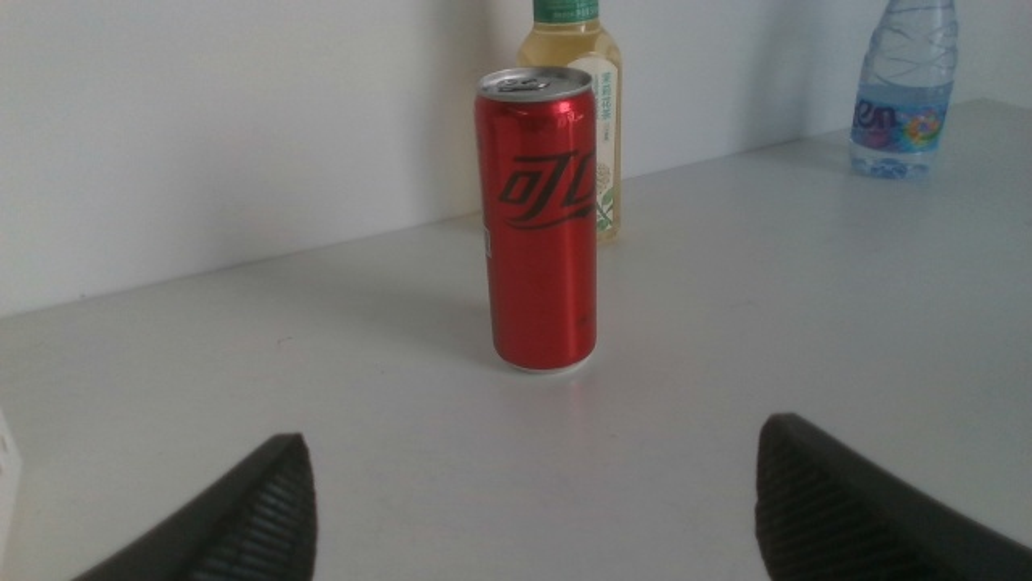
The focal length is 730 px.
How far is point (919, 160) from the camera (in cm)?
58.1
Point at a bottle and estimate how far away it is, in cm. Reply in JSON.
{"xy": [905, 89], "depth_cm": 56.1}
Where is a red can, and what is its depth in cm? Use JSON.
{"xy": [536, 102], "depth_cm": 31.4}
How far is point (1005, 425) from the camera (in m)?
0.334
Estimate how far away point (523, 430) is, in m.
0.357
